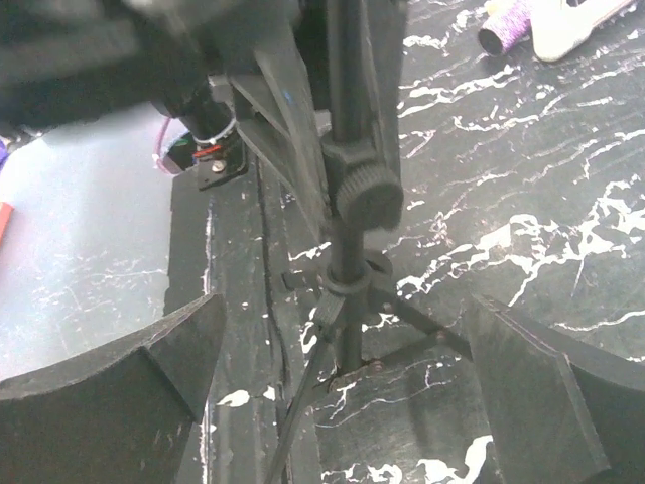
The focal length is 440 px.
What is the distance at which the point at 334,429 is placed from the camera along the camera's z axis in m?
0.32

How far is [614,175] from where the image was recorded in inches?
12.96

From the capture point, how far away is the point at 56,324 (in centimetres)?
53.7

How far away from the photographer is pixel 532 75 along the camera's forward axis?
16.79 inches

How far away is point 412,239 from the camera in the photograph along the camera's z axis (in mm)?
380

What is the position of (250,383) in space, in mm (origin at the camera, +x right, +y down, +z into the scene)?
(-60, 120, 373)

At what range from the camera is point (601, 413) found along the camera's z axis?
0.221 feet

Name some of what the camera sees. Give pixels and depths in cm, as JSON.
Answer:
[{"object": "tripod", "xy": [351, 201], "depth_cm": 13.9}]

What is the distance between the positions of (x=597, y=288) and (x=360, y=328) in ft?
0.62

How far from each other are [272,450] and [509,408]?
0.874ft

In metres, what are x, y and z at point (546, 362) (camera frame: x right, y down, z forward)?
(0.046, 0.025, 0.087)

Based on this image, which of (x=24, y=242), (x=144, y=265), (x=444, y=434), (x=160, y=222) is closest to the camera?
(x=444, y=434)

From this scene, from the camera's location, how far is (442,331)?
0.22m

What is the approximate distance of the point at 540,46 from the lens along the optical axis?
41.3 centimetres

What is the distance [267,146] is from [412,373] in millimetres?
206

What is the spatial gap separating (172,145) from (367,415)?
0.49 meters

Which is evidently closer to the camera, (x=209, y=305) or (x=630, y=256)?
(x=209, y=305)

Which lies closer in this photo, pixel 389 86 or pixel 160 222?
pixel 389 86
